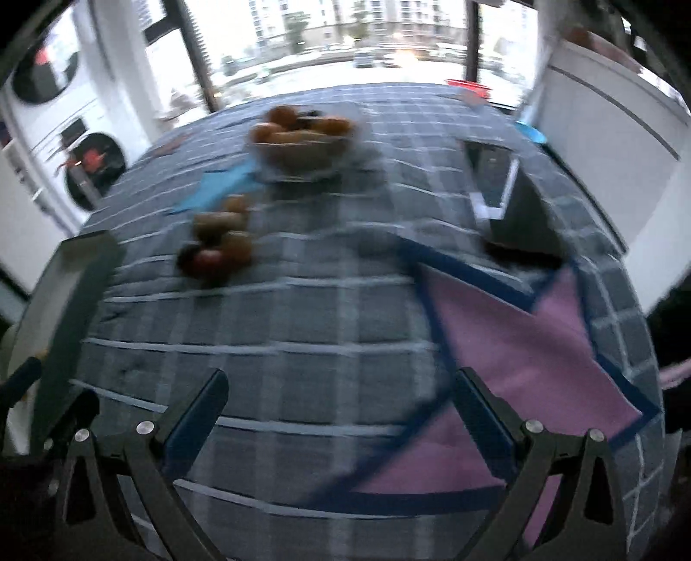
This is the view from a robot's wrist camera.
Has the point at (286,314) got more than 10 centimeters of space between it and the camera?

yes

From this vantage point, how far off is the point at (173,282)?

roughly 18.3 centimeters

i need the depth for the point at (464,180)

roughly 20.5 centimeters

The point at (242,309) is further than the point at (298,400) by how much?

roughly 3.4 centimeters

